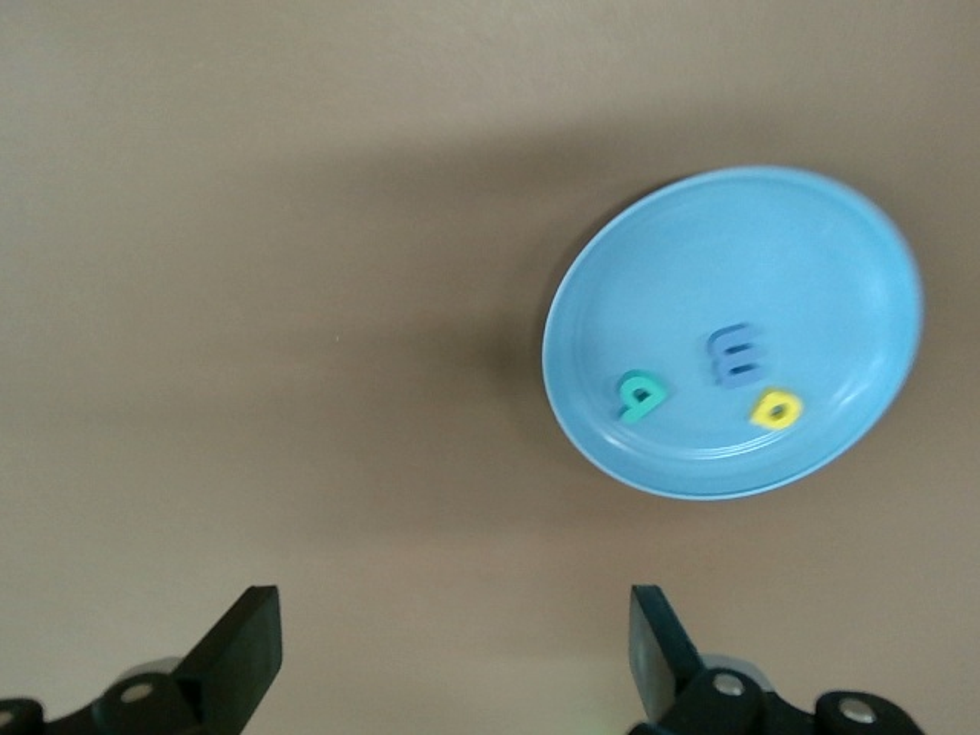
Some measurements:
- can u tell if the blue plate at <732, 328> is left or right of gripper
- Right, I think.
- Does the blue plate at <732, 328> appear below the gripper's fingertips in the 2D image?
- No.
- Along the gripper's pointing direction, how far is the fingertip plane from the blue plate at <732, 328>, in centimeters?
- Roughly 18 centimeters ahead of the tips.
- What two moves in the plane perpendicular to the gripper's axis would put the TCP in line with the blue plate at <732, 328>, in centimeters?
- The gripper should go 14 centimeters to the right and 7 centimeters up.
